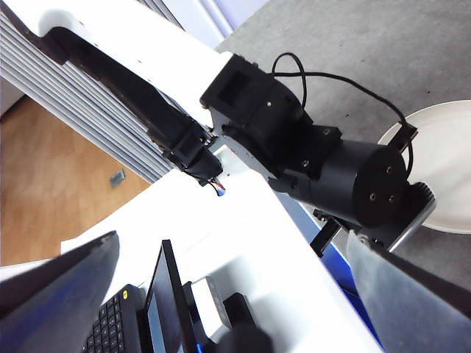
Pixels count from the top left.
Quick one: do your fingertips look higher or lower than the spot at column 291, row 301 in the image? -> Higher
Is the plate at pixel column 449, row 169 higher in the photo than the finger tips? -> Yes
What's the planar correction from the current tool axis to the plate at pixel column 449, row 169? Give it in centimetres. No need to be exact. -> Right 27 cm, down 8 cm
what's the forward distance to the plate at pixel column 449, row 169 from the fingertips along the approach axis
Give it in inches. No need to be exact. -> Around 11 in
